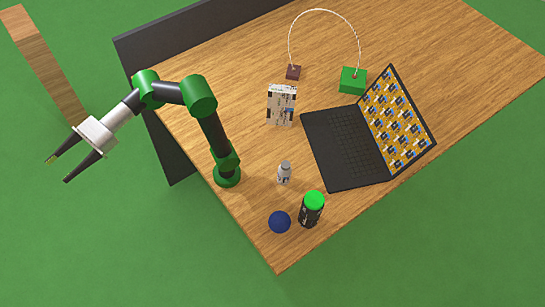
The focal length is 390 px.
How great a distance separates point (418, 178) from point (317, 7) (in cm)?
121.6

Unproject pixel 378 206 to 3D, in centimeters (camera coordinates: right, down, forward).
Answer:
(61.5, 30.8, 223.8)

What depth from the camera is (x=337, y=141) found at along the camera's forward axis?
52.89 inches

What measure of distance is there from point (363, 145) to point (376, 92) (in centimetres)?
19.0

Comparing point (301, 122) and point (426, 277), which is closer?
point (301, 122)

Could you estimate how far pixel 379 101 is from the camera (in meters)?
1.332

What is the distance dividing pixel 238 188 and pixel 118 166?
1333mm

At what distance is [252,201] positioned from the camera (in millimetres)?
1219

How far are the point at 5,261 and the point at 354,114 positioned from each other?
6.263 feet

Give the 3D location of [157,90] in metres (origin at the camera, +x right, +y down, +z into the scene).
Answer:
(-0.275, -0.150, 0.919)

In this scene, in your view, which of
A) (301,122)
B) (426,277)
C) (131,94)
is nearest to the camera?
(131,94)

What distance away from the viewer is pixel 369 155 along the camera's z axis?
131.9 cm

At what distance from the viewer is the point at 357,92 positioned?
1463 millimetres

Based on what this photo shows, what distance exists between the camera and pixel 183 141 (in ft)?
4.355

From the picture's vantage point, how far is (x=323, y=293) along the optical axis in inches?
77.13

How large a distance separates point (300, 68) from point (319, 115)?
224 mm

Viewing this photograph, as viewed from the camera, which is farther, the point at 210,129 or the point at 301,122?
the point at 301,122

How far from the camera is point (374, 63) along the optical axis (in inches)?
61.84

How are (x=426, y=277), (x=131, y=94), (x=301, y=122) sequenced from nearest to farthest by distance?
(x=131, y=94)
(x=301, y=122)
(x=426, y=277)

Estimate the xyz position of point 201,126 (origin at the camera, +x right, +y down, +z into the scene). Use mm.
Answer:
(-177, -68, 966)

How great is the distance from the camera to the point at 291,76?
1.485 metres

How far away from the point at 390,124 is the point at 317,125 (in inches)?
9.64
